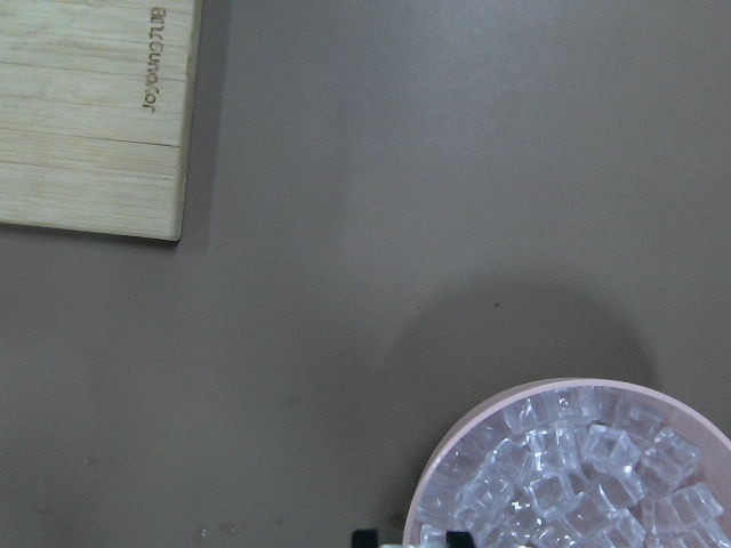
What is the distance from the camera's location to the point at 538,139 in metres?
0.369

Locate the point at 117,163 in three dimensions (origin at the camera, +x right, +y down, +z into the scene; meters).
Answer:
(-0.171, -0.074, 0.362)

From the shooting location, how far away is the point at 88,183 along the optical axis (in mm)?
363

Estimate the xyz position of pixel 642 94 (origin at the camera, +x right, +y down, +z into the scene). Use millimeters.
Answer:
(191, -124, 366)

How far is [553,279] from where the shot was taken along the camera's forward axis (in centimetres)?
37.1

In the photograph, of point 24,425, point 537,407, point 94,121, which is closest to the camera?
point 537,407

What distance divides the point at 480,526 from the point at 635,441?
104 millimetres

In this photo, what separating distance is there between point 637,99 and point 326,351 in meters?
0.280

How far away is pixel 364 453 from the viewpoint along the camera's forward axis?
0.379m

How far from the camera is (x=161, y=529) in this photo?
38.5 cm

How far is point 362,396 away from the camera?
1.240 feet

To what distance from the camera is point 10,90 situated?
362 millimetres

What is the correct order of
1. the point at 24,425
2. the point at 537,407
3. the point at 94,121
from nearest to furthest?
the point at 537,407 → the point at 94,121 → the point at 24,425

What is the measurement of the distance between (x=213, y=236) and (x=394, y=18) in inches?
7.86

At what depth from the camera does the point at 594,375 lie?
1.224ft

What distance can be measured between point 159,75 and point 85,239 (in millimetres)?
128

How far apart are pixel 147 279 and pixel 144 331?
0.038 m

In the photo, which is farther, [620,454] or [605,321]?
[605,321]

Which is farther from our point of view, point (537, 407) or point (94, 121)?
point (94, 121)

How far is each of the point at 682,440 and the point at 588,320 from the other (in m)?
0.098

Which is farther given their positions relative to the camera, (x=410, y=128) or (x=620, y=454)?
(x=410, y=128)

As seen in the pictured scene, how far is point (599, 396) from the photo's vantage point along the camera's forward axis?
0.291 m

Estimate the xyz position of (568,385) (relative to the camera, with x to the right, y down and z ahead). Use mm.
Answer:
(108, 61, 284)
